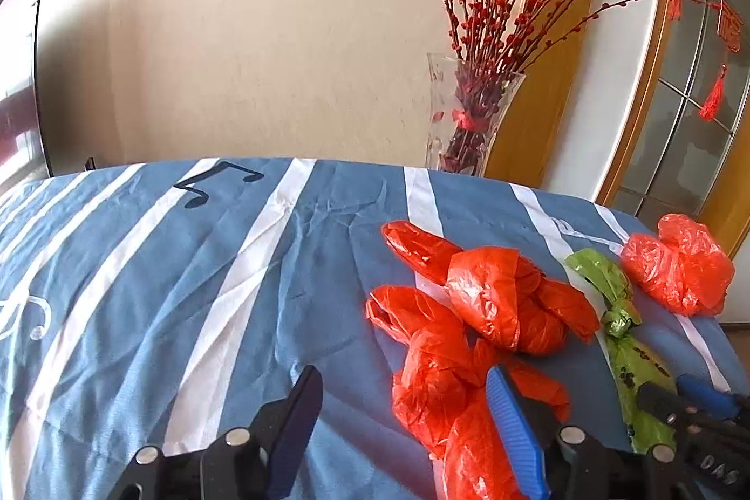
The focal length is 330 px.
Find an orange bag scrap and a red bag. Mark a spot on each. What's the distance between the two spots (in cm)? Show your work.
Orange bag scrap: pixel (682, 268), depth ~ 21.6 cm
Red bag: pixel (499, 292), depth ~ 17.3 cm
Offset in the image plane ~ 19.5 cm
Depth offset = 21.6 - 17.3 = 4.3 cm
Straight-line distance = sqrt(offset in the image plane**2 + depth offset**2) = sqrt(19.5**2 + 4.3**2) = 20.0 cm
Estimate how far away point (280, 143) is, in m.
0.694
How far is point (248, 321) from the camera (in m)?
0.179
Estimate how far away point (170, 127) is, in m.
0.614
